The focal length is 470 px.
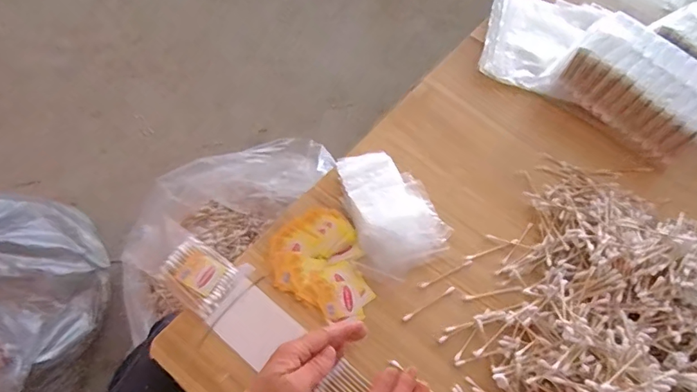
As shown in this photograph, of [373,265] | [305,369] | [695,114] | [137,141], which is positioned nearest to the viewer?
[305,369]

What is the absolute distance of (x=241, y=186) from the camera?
3.023 ft

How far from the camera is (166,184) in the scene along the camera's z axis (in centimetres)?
89.0

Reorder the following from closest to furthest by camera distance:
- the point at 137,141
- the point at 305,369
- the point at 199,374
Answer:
the point at 305,369 < the point at 199,374 < the point at 137,141

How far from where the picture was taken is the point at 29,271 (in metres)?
0.808

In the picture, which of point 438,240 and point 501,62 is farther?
point 501,62

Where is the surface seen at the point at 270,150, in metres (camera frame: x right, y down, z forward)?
(-0.157, -0.092, 0.941)

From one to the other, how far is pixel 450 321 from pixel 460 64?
1.190ft

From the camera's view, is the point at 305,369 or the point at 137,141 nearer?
the point at 305,369

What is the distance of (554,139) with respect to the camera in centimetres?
64.2

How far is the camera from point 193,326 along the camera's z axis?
47.1 centimetres

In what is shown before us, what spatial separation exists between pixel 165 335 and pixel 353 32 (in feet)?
3.692

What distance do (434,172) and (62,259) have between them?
676 mm

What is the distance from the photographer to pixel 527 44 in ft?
2.252

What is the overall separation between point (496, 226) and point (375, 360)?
0.245m

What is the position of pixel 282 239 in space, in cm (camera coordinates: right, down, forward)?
(-7.2, 4.7, 50.8)

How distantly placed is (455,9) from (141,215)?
1.125m

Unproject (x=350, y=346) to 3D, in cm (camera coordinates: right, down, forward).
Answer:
(0.2, 15.3, 47.3)

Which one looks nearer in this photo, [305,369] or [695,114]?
[305,369]

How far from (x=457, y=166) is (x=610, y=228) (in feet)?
0.643

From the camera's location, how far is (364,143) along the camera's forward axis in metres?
0.622

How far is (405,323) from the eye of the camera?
19.34 inches

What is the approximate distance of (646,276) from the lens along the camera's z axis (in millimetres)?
478
